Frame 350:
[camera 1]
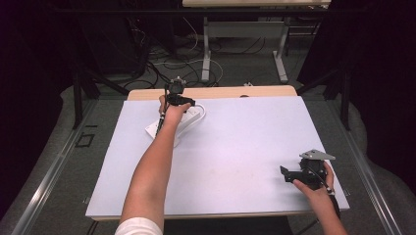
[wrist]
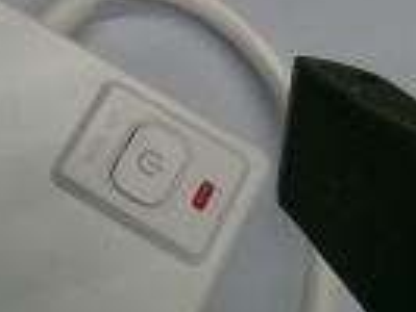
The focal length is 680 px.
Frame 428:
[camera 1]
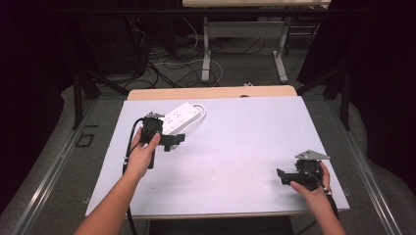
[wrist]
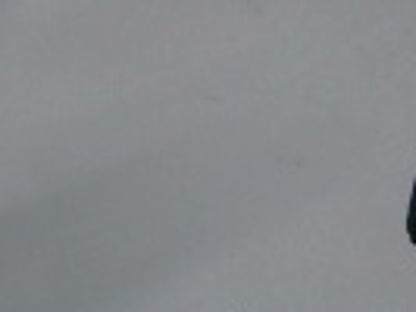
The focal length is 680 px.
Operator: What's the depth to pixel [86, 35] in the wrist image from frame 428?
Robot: ~229 millimeters
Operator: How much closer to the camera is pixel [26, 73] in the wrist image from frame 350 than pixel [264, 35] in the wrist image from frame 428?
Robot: 107 millimeters
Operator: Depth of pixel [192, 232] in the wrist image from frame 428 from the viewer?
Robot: ~217 millimeters
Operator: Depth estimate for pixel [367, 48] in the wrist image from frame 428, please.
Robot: ~281 millimeters
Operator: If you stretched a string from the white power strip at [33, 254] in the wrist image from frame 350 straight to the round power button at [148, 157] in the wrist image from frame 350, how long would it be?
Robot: ~34 millimeters
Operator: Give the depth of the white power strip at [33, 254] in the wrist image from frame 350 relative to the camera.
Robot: ~144 millimeters
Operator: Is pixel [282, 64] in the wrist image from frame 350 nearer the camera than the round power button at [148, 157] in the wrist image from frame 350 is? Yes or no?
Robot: no
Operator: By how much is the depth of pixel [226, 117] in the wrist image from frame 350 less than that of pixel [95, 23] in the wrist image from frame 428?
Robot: 38 millimeters
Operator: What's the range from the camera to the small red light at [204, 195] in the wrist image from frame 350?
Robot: ~158 millimeters
